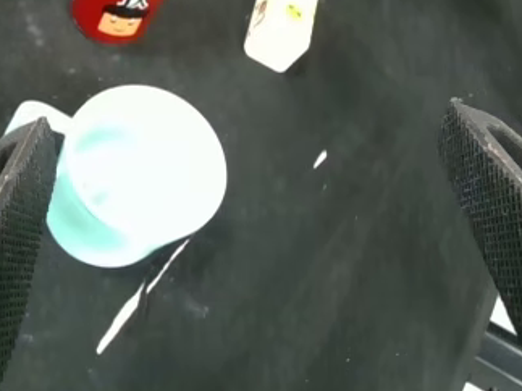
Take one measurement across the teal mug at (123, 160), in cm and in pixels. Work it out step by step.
Real size ≈ 7.7 cm
Edge pixels: (94, 97), (163, 247)
Size in pixels = √((163 - 94)² + (247 - 97)²) = 165 px
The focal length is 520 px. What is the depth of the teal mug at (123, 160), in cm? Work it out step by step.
Distance from the camera = focal length · real size / size in pixels = 520 · 7.7 / 165 = 24.3 cm
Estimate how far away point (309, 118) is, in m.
0.436
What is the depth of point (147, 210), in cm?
23.7
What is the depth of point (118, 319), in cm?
30.3
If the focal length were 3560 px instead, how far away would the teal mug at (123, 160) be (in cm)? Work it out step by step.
Distance from the camera = focal length · real size / size in pixels = 3560 · 7.7 / 165 = 166.1 cm
